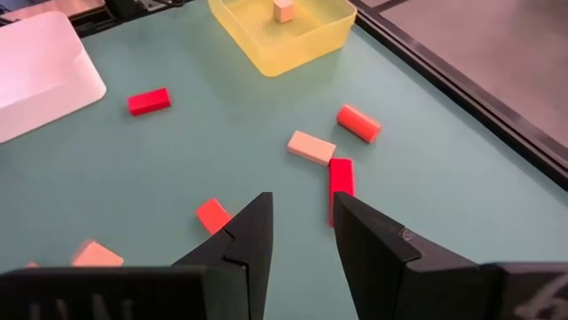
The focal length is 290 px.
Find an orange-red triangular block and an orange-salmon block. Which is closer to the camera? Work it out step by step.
Orange-red triangular block: pixel (214, 217), depth: about 34.8 cm
Orange-salmon block: pixel (306, 146), depth: about 40.0 cm
Comparison: 34.8 < 40.0
Closer: orange-red triangular block
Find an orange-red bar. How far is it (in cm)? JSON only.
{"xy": [340, 164], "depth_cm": 38.4}
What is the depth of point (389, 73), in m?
0.492
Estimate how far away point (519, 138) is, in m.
0.406
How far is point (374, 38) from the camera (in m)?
0.541
